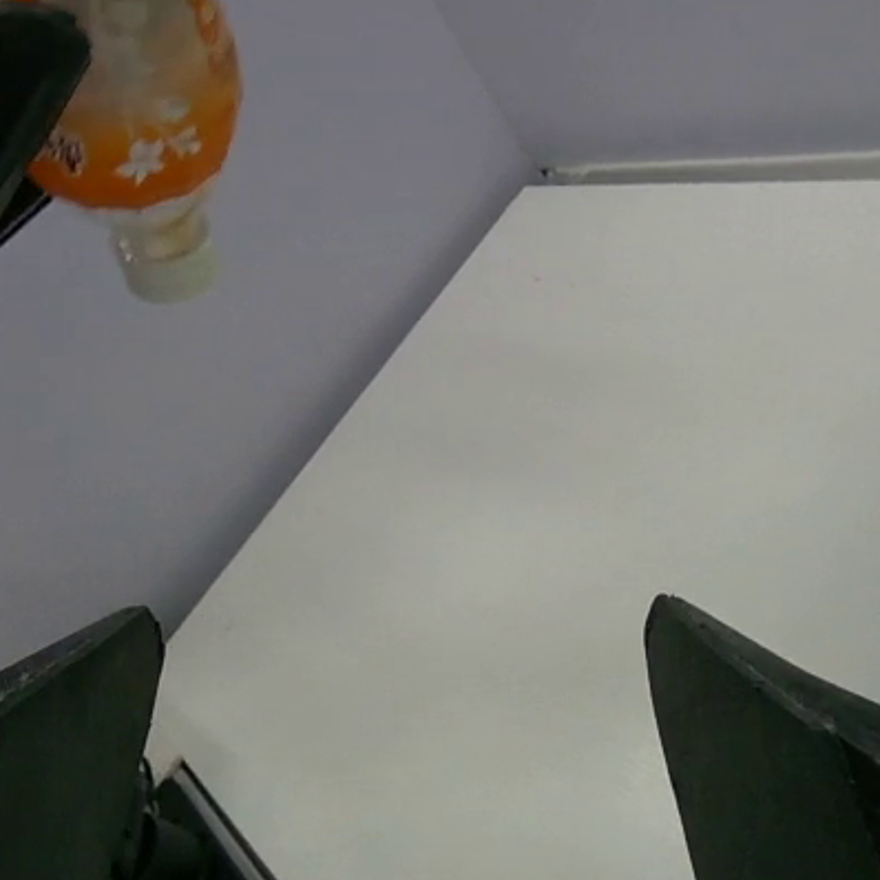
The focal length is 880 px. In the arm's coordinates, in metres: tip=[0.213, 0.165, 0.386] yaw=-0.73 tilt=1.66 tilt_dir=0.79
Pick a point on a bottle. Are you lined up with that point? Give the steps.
Bottle: pixel (135, 149)
Where the gripper would land, going straight down: below the image
Error right in the image ≈ -0.044 m
Error up in the image ≈ 0.131 m
Image right, in the arm's axes = (cos(yaw), sin(yaw)) = (cos(-0.73), sin(-0.73)) = (0.745, -0.667)
Image up, in the arm's axes = (-sin(yaw), cos(yaw)) = (0.667, 0.745)
Move = error right * image right + error up * image up = -0.044 * (0.745, -0.667) + 0.131 * (0.667, 0.745) = (0.055, 0.127) m
Target = tip + move = (0.213, 0.165) + (0.055, 0.127) = (0.268, 0.292) m
Length of the move = sqrt(0.055^2 + 0.127^2) = 0.138 m
Lined up (within 0.02 m)? 0.138 >= 0.02, so no
